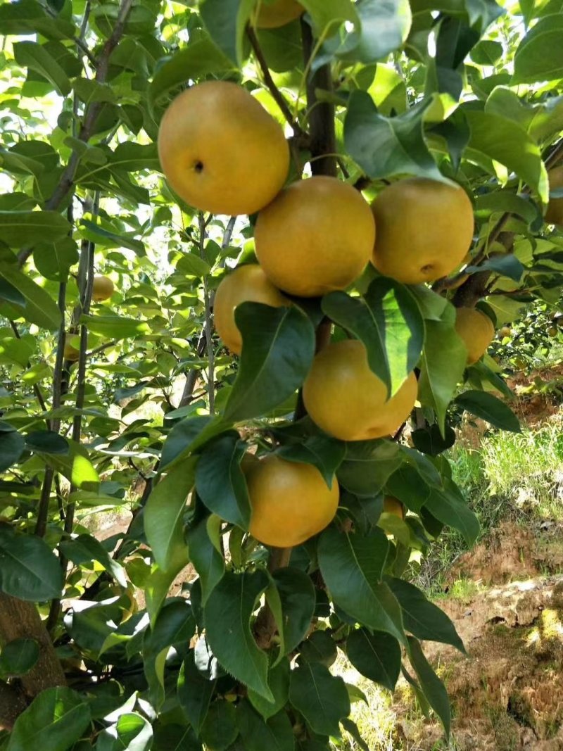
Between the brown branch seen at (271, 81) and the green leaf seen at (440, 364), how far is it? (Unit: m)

Approximately 0.225 m.

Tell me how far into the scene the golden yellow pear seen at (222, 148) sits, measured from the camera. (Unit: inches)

About 22.9 in from the camera.

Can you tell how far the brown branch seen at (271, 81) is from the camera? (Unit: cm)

Somewhere near 62.6 cm.

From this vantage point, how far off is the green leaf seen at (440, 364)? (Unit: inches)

The depth is 26.1 in.

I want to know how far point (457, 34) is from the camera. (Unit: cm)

Its depth is about 60.9 cm.

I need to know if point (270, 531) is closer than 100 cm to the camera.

yes

